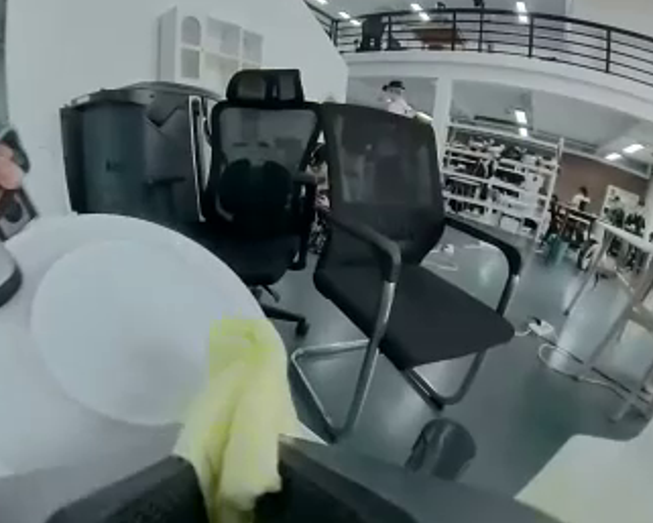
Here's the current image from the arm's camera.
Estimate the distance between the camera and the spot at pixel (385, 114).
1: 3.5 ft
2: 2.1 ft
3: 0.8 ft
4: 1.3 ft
1

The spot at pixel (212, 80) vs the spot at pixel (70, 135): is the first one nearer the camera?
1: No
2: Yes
1

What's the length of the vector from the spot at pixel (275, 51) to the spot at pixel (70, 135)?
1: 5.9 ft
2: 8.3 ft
2

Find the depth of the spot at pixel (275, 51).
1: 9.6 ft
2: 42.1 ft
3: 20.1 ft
1

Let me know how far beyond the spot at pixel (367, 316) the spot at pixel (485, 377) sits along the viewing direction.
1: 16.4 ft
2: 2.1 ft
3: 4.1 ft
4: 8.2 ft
2

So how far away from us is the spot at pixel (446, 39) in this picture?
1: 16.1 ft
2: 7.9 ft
1

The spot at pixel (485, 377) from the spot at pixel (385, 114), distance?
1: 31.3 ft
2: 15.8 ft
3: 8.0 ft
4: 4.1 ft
4

